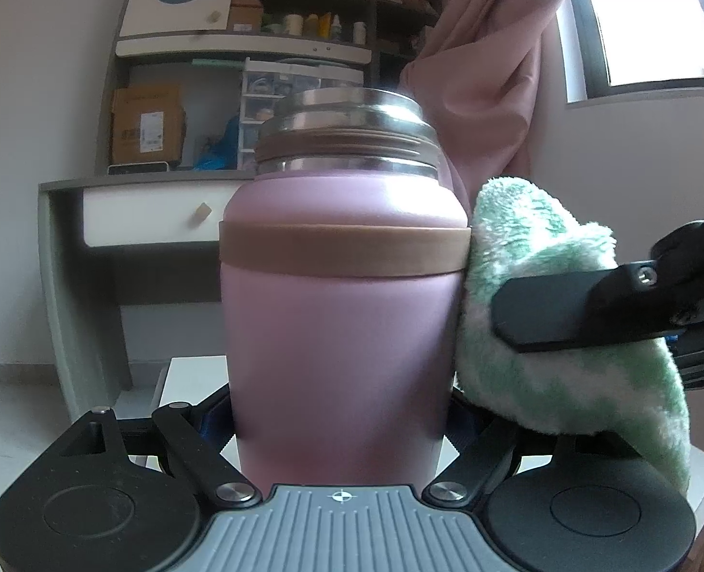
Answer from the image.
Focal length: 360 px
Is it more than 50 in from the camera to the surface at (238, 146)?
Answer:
no
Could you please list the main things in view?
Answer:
In view are a pink container with a metal rim, a green and white cloth, black gripper parts, a desk with drawers, a cardboard box and a pink curtain.
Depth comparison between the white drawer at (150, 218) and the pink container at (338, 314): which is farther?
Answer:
the white drawer
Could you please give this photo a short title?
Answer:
Robot grippers with cup and cloth
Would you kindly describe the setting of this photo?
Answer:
It is an indoor room with pale walls, a desk with shelves and a window.
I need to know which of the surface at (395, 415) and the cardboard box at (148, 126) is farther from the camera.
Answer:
the cardboard box at (148, 126)
